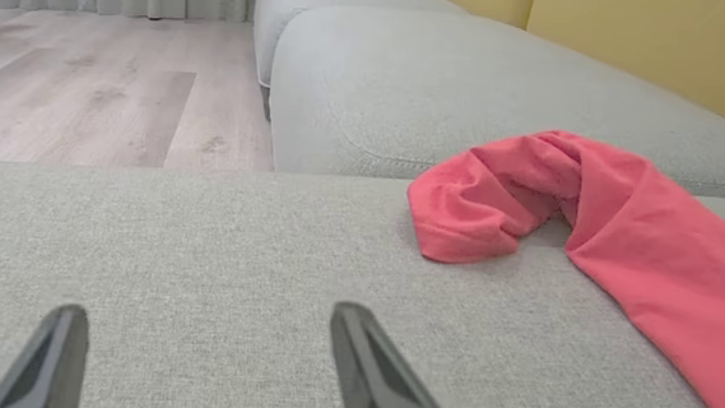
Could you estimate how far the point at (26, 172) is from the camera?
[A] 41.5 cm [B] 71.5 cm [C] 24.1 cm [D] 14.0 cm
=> [A]
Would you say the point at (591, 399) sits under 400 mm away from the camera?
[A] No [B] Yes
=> [B]
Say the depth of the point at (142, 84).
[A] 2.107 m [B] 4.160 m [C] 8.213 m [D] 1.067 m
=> [A]
